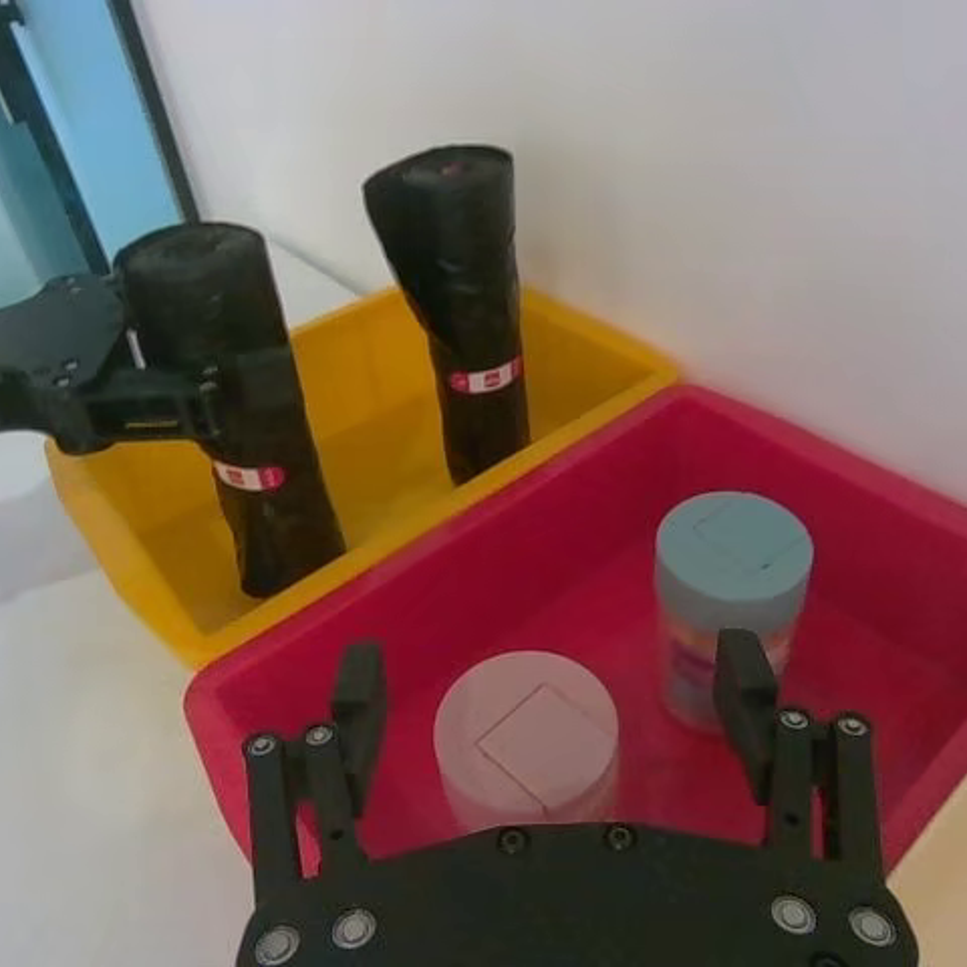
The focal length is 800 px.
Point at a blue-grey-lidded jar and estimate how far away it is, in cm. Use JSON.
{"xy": [736, 607], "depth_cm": 23.9}
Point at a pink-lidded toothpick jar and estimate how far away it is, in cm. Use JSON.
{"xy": [526, 748], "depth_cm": 20.4}
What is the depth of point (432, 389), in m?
0.47
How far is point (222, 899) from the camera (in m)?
0.27
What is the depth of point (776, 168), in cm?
29.0
